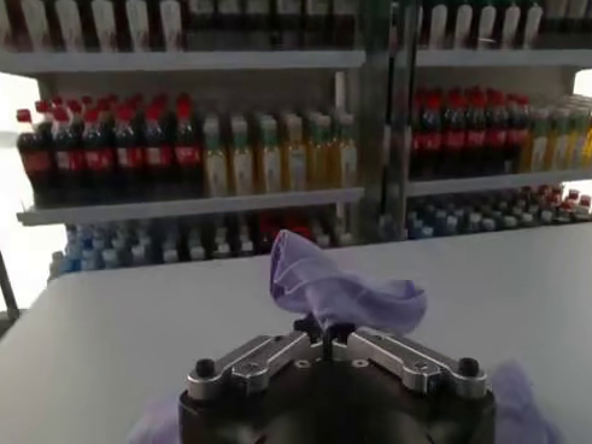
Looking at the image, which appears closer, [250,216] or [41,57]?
[41,57]

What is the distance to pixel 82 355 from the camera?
1.240ft

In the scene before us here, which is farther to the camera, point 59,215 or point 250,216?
point 250,216

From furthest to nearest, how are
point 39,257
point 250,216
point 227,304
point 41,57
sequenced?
1. point 39,257
2. point 250,216
3. point 41,57
4. point 227,304

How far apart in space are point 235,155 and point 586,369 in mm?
860

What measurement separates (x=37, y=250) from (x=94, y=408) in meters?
1.37

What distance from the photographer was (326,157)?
109.9 cm

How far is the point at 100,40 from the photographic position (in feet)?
3.04

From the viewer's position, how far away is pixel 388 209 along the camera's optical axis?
106.4cm

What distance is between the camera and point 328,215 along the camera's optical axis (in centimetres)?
132.6

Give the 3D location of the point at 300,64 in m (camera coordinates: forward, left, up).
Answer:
(0.991, -0.012, 0.389)

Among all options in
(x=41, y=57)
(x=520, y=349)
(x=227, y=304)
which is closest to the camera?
(x=520, y=349)

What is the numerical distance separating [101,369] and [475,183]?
3.681ft

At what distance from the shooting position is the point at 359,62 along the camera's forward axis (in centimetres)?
102.0

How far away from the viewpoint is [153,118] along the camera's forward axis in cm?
98.5

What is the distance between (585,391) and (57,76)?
4.649 feet

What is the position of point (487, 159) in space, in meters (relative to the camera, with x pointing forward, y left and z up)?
(1.208, -0.585, 0.189)

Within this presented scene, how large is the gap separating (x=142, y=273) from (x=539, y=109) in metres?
1.27

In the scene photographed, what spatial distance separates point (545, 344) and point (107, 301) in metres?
0.47

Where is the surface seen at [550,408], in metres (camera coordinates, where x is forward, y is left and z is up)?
(0.310, -0.202, -0.148)

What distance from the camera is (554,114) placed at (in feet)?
3.95

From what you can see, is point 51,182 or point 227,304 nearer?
point 227,304

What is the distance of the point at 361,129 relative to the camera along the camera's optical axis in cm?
111.8
